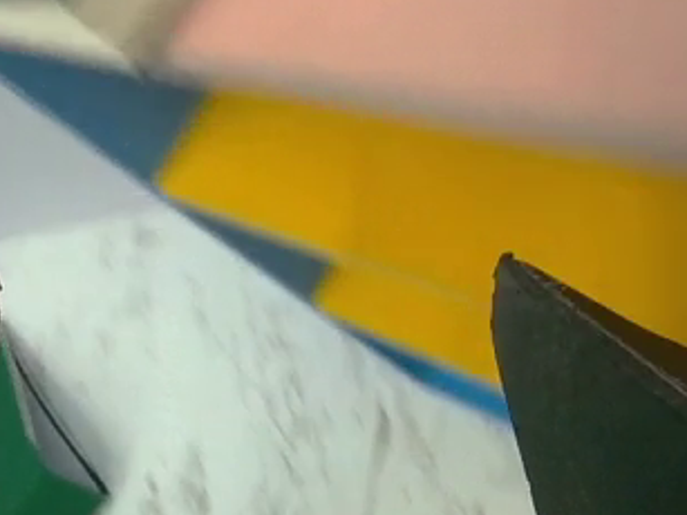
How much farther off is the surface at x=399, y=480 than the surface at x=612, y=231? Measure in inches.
about 12.3 inches
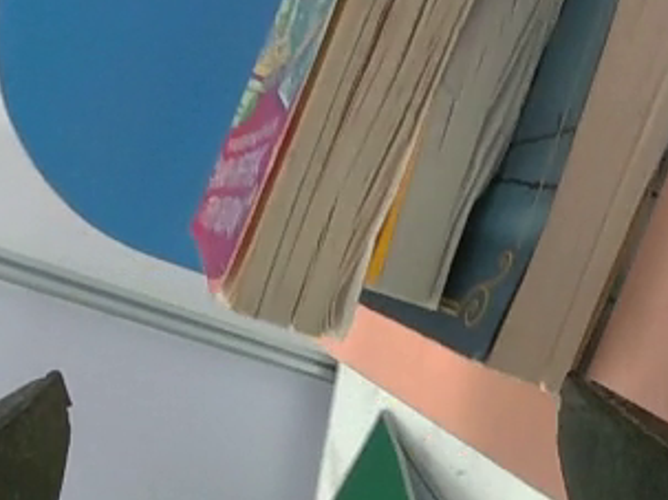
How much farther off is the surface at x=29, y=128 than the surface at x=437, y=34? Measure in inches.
about 7.5 inches
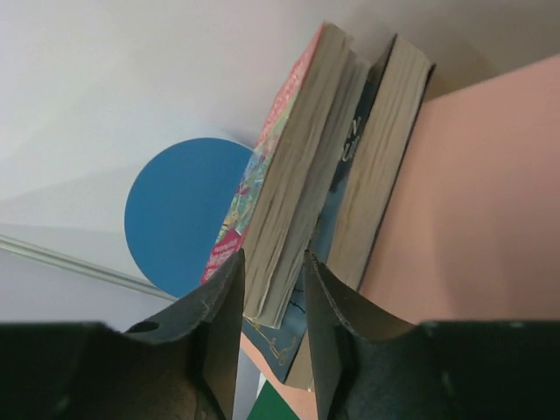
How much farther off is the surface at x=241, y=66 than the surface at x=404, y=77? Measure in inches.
about 5.5 inches
